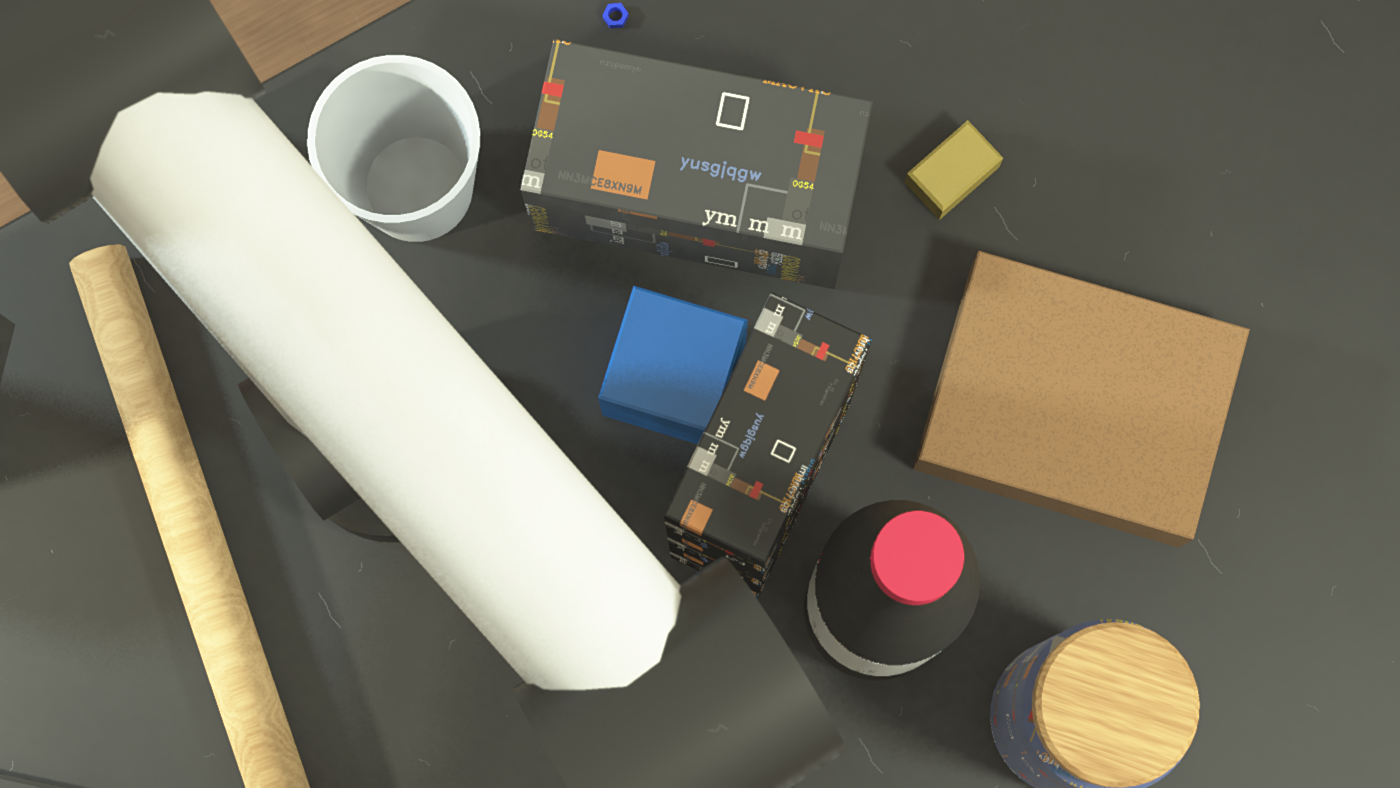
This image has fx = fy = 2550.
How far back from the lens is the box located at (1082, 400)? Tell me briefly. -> The depth is 105.5 cm.
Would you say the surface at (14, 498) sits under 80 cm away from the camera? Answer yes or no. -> no
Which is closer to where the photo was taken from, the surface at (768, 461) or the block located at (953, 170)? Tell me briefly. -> I'd say the surface at (768, 461).
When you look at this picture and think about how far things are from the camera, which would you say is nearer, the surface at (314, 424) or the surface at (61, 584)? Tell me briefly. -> Looks like the surface at (314, 424).
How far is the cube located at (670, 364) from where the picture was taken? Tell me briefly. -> 104.3 cm or so.
